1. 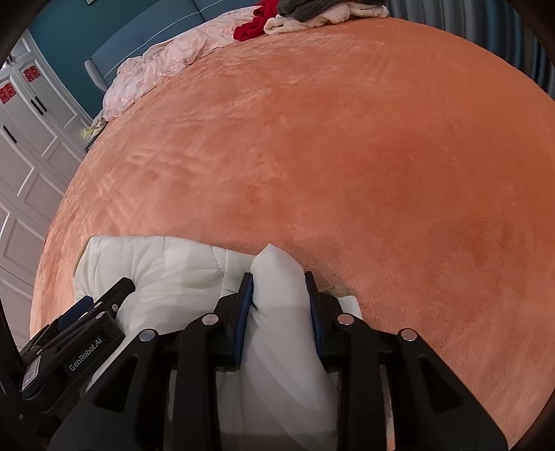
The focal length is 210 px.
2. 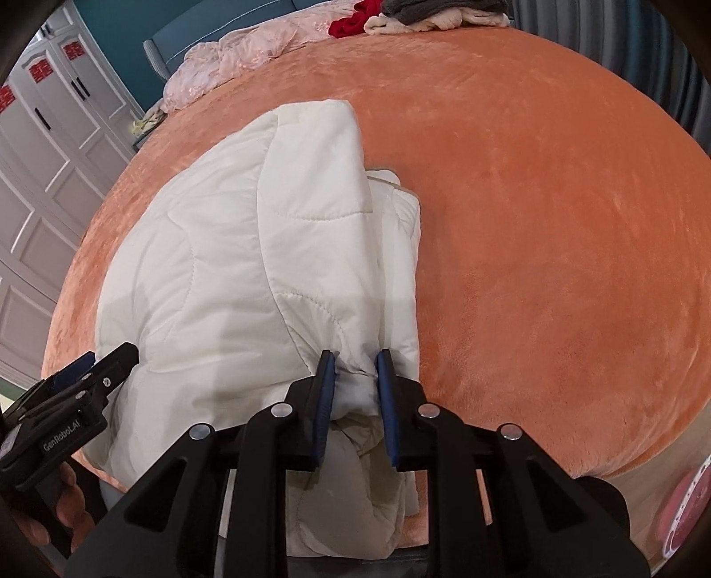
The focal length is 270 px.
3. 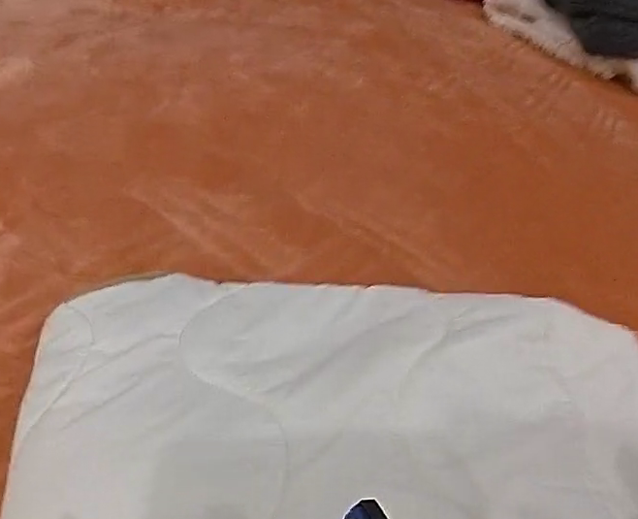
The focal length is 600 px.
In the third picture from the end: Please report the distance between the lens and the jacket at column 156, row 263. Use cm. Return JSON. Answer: {"result_cm": 12.7}
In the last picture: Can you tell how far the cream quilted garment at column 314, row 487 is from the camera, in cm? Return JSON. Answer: {"result_cm": 16.9}
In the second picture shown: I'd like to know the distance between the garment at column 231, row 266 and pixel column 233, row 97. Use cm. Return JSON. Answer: {"result_cm": 83.3}
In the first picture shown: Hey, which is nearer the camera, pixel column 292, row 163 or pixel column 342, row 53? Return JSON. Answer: {"result": "pixel column 292, row 163"}
